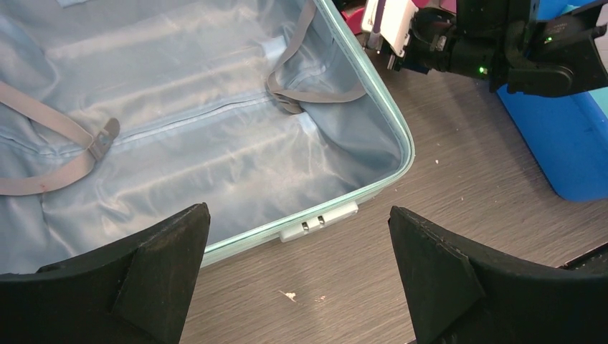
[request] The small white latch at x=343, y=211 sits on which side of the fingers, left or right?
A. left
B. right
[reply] B. right
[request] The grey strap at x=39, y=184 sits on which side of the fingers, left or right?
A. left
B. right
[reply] A. left
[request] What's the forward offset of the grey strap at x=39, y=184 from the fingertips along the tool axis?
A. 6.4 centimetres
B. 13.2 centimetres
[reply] B. 13.2 centimetres
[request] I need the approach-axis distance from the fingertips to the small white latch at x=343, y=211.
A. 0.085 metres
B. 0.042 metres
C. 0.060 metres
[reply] A. 0.085 metres
